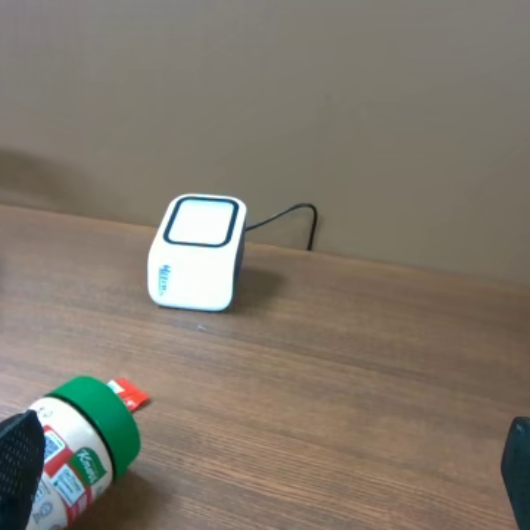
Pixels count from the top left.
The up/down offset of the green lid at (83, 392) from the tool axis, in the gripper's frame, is 10.3 centimetres down.
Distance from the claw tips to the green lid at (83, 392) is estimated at 20.1 centimetres.
